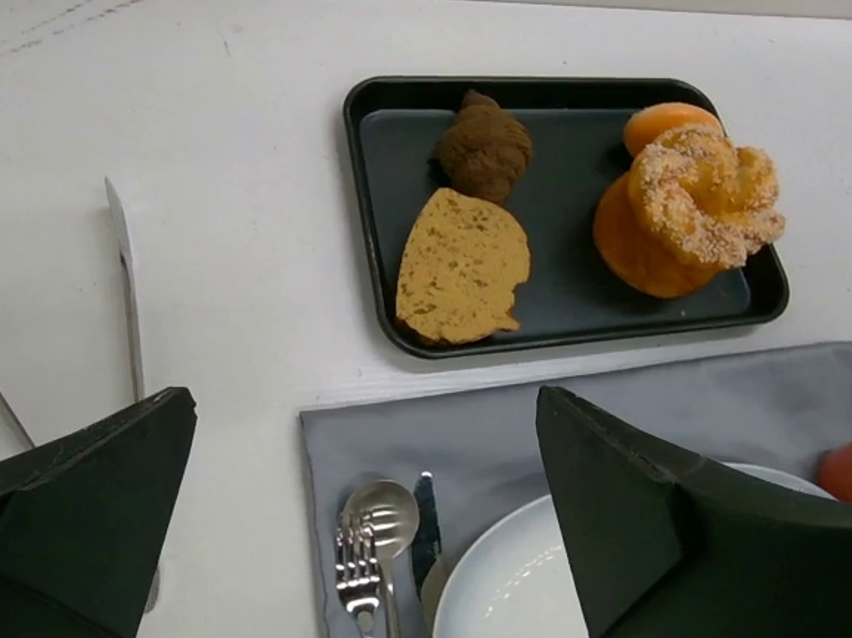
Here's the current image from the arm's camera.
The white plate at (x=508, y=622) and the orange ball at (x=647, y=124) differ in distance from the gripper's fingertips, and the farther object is the orange ball.
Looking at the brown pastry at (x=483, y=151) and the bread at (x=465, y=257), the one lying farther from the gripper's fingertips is the brown pastry.
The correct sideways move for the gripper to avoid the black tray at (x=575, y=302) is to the left.
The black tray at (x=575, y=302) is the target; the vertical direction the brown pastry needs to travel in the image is down.
